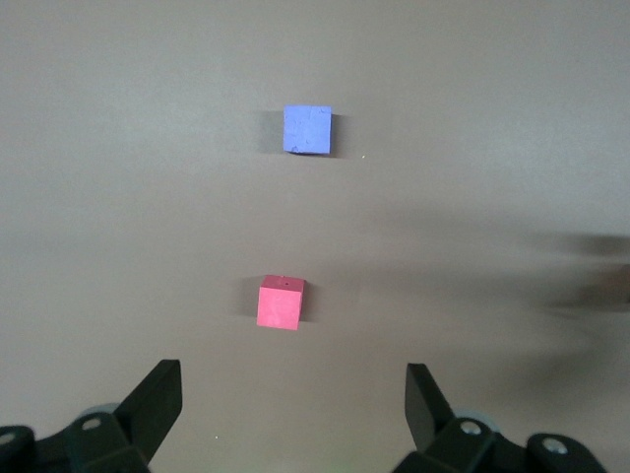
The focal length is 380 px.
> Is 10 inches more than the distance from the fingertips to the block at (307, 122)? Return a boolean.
false
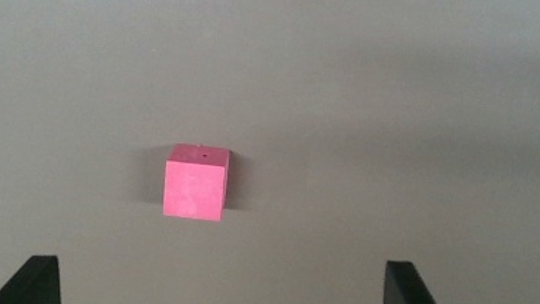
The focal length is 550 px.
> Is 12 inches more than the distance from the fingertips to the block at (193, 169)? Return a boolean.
false
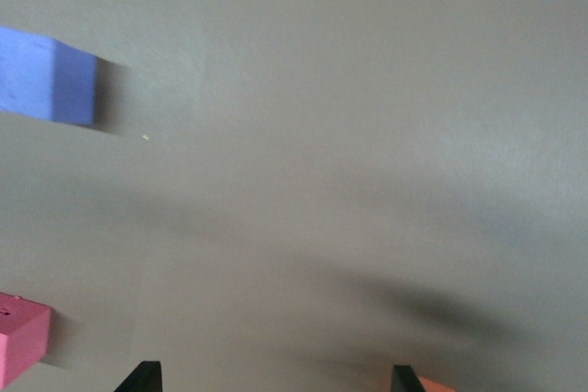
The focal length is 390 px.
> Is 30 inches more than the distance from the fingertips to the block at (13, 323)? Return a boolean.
true
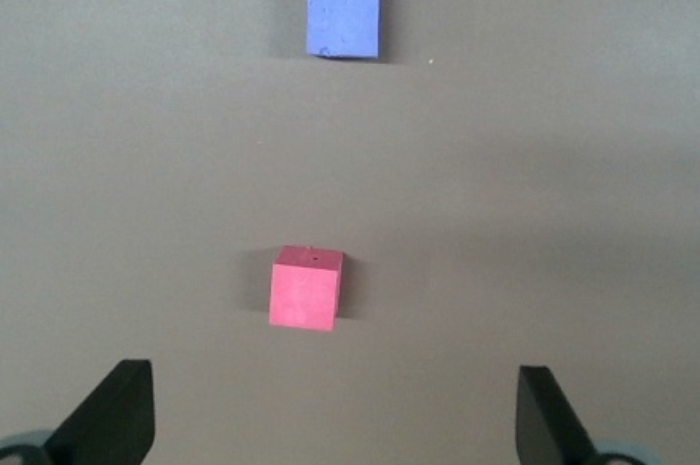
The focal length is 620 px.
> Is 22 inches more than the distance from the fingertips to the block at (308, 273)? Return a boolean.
true
